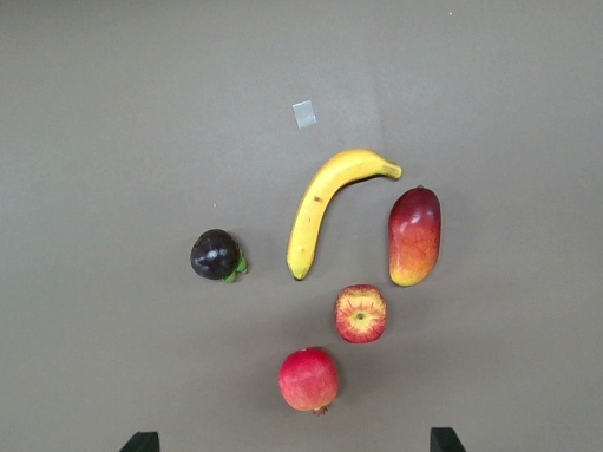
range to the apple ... 55.0 centimeters
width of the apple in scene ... 6.1 centimeters
